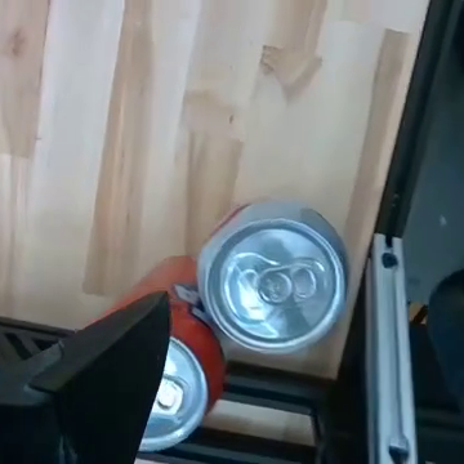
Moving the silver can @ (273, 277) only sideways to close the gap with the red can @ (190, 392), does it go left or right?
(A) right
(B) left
B
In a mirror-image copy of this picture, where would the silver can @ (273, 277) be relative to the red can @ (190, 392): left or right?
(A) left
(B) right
A
